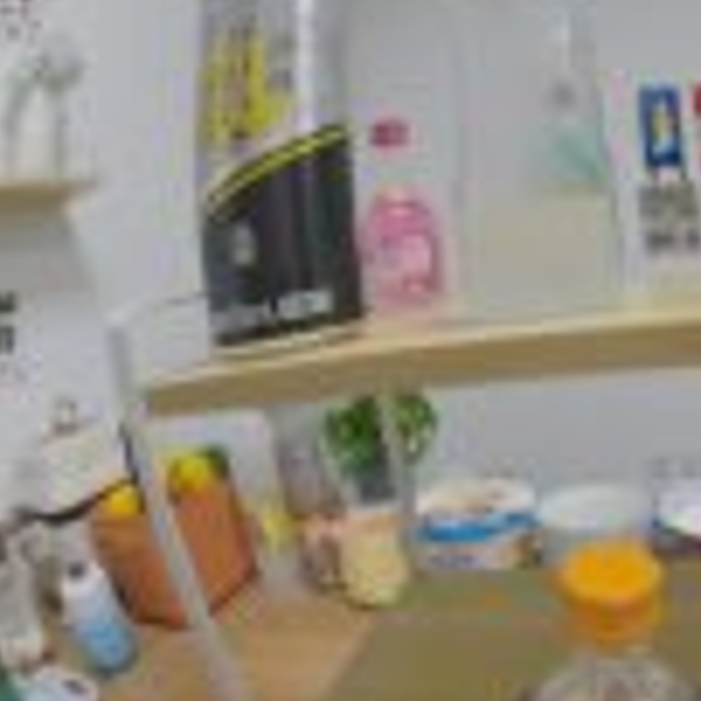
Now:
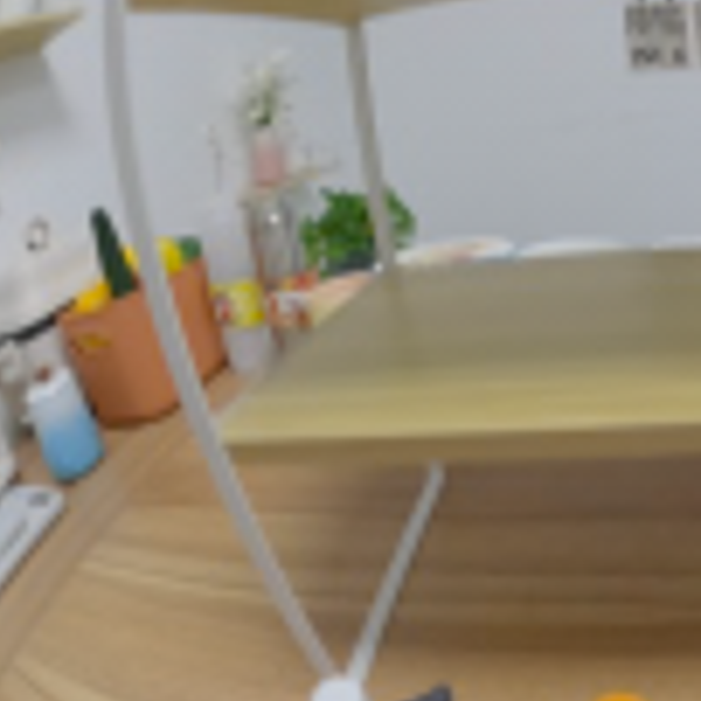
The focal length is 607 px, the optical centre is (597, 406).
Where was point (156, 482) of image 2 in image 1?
[192, 697]
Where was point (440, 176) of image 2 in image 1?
hidden
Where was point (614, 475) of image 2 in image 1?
out of view
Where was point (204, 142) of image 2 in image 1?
hidden
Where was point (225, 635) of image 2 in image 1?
out of view
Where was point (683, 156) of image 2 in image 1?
hidden
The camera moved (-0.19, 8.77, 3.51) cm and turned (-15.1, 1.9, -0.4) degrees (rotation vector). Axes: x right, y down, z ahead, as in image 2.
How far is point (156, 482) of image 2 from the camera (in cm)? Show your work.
Same point in image 1: (192, 697)
Lens distortion: too large to triangulate
Depth by eye ≈ 45.0 cm
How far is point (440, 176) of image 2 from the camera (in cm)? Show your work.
Same point in image 1: hidden, so can't triangulate
Depth by eye ≈ 185.8 cm
